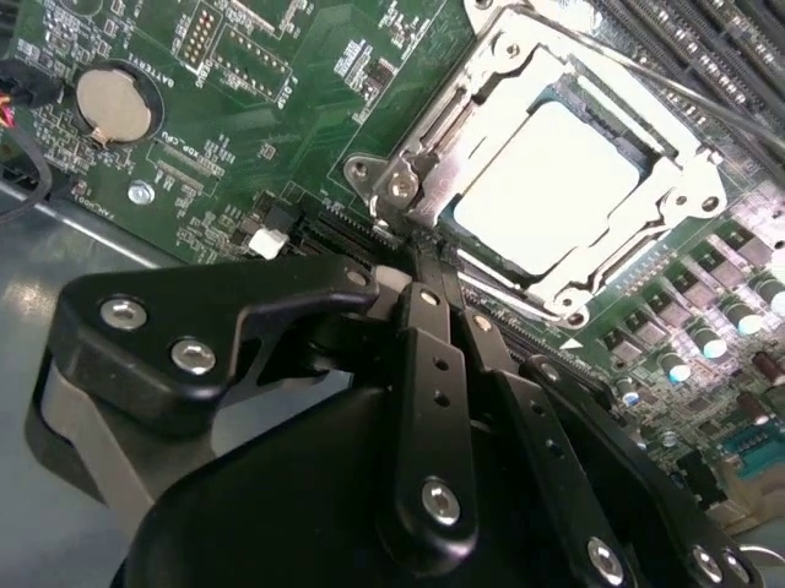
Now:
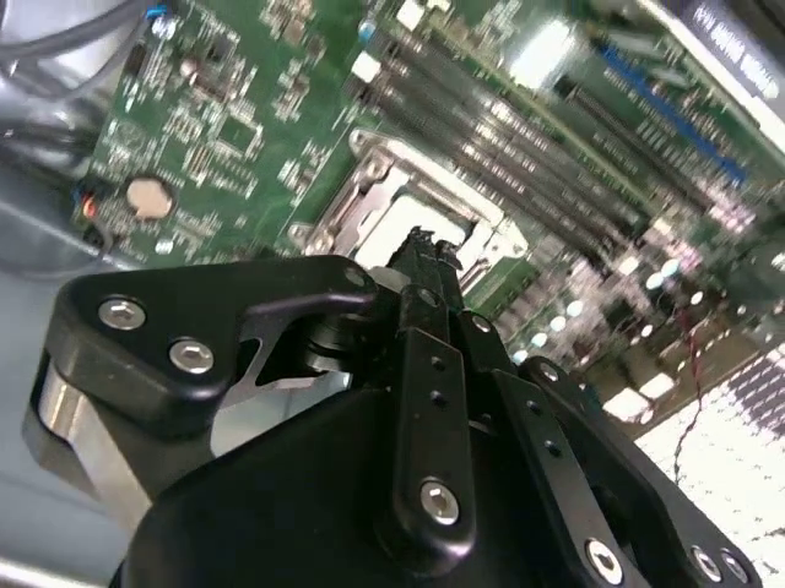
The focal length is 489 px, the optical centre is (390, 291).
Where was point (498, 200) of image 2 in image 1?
[697, 118]
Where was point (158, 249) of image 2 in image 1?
[133, 197]
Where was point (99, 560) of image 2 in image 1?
out of view
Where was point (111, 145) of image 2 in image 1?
[46, 5]
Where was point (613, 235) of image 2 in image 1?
out of view
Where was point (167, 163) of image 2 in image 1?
[145, 42]
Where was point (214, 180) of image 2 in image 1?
[225, 75]
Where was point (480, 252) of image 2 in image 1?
[656, 207]
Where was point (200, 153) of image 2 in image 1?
[202, 24]
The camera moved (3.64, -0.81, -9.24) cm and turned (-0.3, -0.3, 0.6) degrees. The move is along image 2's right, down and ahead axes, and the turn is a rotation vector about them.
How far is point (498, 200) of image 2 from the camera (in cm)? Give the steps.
Same point in image 1: (697, 118)
Lens distortion: small
With the camera's turn undone = (697, 118) rotated by (0.3, 0.3, -0.6) degrees = (699, 111)
Shift in x = 699 - 498 = 201 px
Pixels from centre = 699 - 390 = 309 px
Depth = (focal length * move right - pixels from centre * move ahead) / shift = (489 * 3.64 - 309 * (-9.24)) / 201 = (1779.96 - (-2855.16)) / 201 = 4635.12 / 201 = 23.1 cm
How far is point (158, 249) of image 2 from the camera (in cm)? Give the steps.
Same point in image 1: (133, 197)
Lens distortion: small
With the camera's turn undone = (133, 197) rotated by (0.3, 0.3, -0.6) degrees = (135, 197)
Shift in y = 197 - 249 = -52 px
Pixels from centre = 197 - 291 = -94 px
Depth = (focal length * move down - pixels from centre * move ahead) / shift = (489 * (-0.81) - (-94) * (-9.24)) / (-52) = (-396.09 - 868.56) / (-52) = -1264.65 / (-52) = 24.3 cm
